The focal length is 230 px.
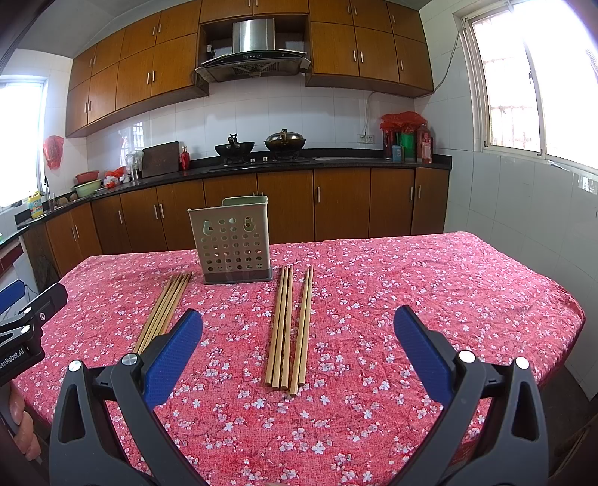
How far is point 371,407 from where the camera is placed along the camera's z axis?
176mm

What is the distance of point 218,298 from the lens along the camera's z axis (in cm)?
35.5

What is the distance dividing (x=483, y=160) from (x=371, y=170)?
87.3 centimetres

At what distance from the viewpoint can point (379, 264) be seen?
450 mm

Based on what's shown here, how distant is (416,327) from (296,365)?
0.18 metres

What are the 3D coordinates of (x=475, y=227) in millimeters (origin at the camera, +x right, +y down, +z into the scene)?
(1321, -117, 1350)

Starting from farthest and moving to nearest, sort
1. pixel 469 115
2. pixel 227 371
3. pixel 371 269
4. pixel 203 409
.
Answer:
pixel 469 115, pixel 371 269, pixel 227 371, pixel 203 409

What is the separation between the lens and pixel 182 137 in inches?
70.64

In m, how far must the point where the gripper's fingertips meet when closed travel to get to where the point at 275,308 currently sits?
0.21

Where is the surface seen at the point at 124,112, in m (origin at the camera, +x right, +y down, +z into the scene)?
(-1.603, -1.199, 1.404)

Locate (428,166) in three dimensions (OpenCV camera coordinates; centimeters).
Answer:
(102.1, -60.2, 153.9)

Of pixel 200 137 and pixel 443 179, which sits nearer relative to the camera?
pixel 443 179

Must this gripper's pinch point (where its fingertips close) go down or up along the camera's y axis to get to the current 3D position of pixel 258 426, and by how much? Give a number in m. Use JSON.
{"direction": "down", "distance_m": 0.133}

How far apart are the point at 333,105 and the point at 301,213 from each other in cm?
112.3

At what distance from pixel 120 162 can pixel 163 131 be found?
0.61 meters

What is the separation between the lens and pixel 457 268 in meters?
0.42

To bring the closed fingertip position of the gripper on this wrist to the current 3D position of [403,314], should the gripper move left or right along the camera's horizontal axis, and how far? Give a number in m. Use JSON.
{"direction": "right", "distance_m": 0.049}

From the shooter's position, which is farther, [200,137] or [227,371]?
[200,137]

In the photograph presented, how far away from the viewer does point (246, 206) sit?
351 millimetres

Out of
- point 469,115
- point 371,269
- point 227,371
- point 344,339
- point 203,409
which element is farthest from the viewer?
point 469,115

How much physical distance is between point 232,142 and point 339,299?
1.47 m

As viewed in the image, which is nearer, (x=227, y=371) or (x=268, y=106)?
(x=227, y=371)

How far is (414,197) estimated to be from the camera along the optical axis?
5.324 ft

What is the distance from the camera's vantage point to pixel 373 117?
1895 millimetres

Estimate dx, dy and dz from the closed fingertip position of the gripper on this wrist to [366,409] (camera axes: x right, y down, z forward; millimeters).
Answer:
(65, 125, 45)

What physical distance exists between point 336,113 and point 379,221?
1079 millimetres

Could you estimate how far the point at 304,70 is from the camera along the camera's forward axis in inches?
63.38
